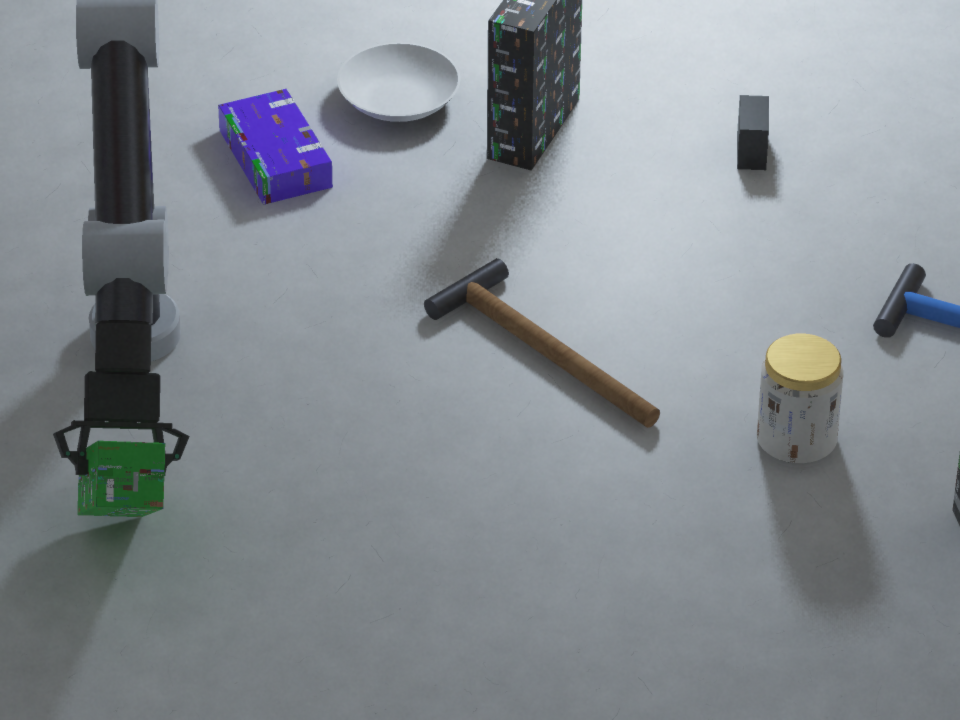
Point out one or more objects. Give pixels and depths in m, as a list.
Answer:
- bowl (398,81): 4.559 m
- box (531,76): 4.338 m

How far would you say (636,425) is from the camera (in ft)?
13.40

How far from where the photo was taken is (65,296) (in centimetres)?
424.7

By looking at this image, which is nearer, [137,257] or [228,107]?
[137,257]

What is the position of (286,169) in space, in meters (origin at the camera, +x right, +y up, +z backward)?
(-0.231, 0.227, -4.364)

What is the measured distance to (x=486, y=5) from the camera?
4.69m

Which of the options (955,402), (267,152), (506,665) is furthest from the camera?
(267,152)

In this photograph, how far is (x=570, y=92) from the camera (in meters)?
4.49

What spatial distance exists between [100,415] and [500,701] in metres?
0.52

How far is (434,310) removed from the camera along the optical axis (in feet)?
13.81

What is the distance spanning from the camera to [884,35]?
464.5cm

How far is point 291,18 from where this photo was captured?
15.307 feet

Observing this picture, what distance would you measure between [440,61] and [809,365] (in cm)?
79.9

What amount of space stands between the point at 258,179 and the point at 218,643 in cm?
74.7

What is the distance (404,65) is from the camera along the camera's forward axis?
4.57m

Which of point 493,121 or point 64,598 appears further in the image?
point 493,121

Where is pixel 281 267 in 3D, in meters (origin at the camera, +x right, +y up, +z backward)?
(-0.233, 0.109, -4.289)

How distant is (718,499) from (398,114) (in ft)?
2.54
